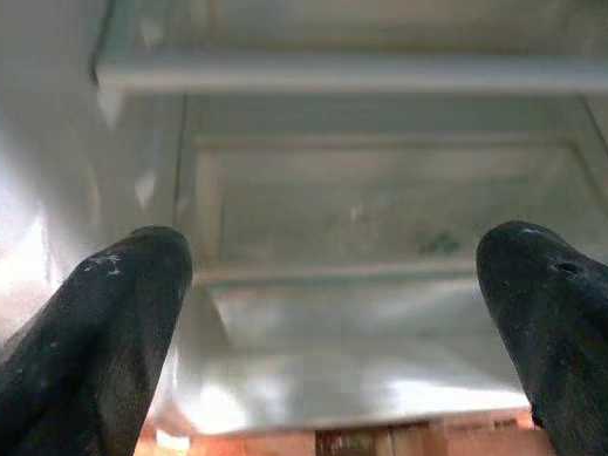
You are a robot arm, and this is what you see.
For point (424, 212) and point (314, 409), which is farther from the camera?
[A] point (314, 409)
[B] point (424, 212)
Answer: [A] point (314, 409)
From this vantage point, how far off is point (606, 414)?
[A] 3 cm
[B] 6 cm
[C] 2 cm
Answer: [B] 6 cm
Is point (588, 341) or is point (503, 293) the farther one from the camera?
[A] point (588, 341)
[B] point (503, 293)
Answer: [B] point (503, 293)
Looking at this photo, what's the depth of point (535, 320)?
[A] 8 cm
[B] 13 cm
[C] 22 cm
Answer: [A] 8 cm
